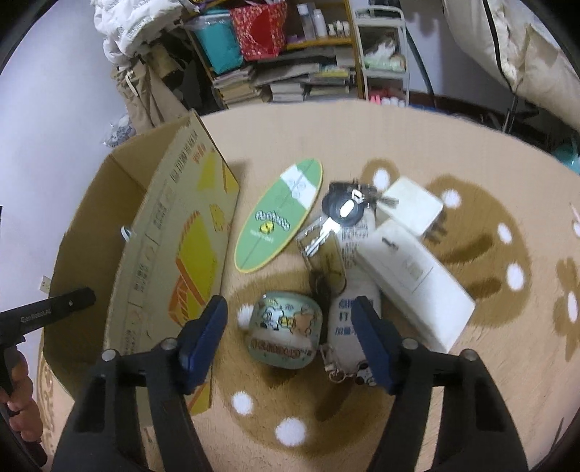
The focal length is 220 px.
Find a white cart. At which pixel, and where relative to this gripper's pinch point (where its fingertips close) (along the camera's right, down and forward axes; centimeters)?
[384, 62], offset (37.8, -74.2, 48.0)

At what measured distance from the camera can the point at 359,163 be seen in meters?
0.234

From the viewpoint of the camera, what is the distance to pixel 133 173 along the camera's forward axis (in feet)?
0.750

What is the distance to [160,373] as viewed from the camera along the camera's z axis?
5.6 cm

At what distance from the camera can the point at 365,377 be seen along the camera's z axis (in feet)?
0.445

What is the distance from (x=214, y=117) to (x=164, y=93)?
2.518ft

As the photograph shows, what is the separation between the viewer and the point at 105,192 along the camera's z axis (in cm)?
19.4

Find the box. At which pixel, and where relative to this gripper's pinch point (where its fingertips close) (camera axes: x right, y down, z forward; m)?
(174, 247), offset (-0.080, -0.032, 0.012)

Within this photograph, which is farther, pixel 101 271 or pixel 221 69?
pixel 221 69

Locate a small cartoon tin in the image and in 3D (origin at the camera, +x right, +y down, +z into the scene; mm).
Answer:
(286, 334), at (-1, 65, 148)

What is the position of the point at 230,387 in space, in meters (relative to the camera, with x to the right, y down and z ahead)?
(-0.051, 0.125, 0.159)

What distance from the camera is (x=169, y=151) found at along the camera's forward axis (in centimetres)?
13.3

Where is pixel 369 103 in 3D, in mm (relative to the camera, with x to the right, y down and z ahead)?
(133, -227, 301)

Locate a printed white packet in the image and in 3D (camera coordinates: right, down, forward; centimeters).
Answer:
[346,344], at (4.1, 7.3, 14.4)

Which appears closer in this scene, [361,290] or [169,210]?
[169,210]

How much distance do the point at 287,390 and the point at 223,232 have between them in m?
0.155

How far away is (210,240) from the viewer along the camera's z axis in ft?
0.618

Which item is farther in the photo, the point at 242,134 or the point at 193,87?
the point at 193,87

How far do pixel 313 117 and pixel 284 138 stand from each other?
64 mm

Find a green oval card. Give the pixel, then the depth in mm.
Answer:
(279, 218), 215 mm

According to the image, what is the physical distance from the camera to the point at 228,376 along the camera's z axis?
0.535ft

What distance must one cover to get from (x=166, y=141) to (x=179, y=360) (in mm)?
209
